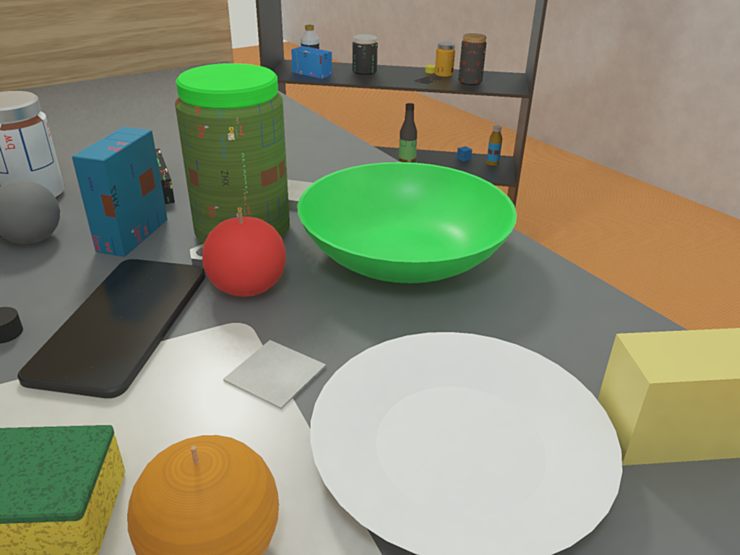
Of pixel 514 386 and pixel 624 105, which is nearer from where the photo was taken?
pixel 514 386

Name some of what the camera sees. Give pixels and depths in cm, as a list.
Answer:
- bowl (406, 220): 62.1 cm
- tile (274, 373): 43.9 cm

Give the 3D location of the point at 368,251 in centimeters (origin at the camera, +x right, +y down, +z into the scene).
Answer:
(-0.2, -2.4, 57.6)

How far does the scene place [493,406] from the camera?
41.4cm

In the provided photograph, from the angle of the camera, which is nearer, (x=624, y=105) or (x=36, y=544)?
(x=36, y=544)

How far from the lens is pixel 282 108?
1.775 feet

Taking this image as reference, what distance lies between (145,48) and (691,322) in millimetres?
1795

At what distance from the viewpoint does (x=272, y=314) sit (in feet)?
1.64

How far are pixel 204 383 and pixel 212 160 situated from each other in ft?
0.62

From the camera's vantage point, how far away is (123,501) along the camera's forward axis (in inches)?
13.90

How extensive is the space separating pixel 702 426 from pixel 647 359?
52mm

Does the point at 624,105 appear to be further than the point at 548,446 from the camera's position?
Yes

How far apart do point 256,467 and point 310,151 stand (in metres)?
0.53

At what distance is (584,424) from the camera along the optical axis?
0.39m

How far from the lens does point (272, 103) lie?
0.53 m

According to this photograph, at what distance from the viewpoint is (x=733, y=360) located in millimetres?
363

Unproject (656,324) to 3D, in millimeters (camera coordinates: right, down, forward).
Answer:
(222, 36, 498)

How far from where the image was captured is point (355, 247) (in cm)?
57.9
